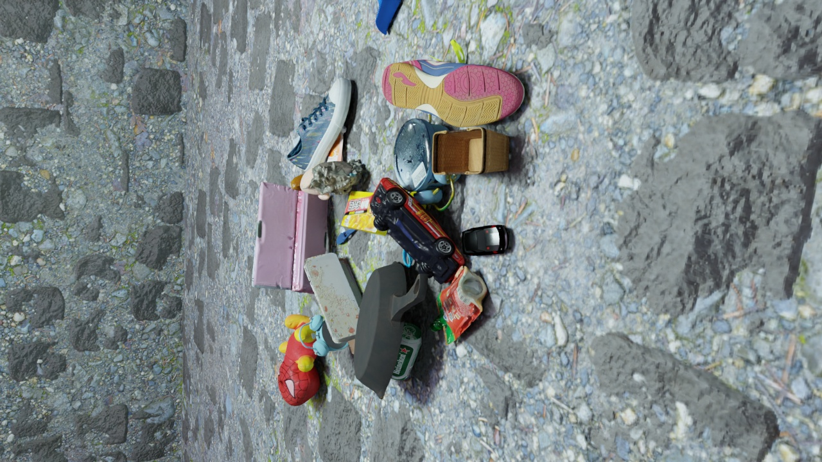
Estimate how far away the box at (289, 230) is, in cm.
127.6
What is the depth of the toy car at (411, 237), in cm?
93.5
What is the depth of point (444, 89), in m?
0.82
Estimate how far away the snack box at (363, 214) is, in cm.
114.2
